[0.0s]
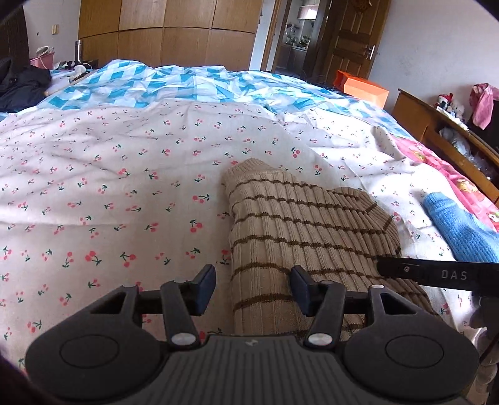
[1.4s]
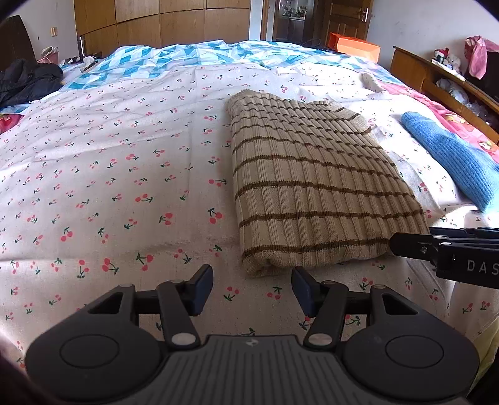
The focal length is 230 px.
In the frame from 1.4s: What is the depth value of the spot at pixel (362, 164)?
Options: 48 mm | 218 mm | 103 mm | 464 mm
218 mm
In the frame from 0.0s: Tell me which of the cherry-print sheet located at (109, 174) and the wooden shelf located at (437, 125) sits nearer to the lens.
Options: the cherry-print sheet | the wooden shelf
the cherry-print sheet
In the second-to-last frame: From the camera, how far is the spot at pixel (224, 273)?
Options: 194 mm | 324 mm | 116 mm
194 mm
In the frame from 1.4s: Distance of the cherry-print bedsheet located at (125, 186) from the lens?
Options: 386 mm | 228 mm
228 mm
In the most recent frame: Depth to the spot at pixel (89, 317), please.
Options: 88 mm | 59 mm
59 mm
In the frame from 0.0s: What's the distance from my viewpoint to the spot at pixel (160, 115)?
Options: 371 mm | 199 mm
371 mm
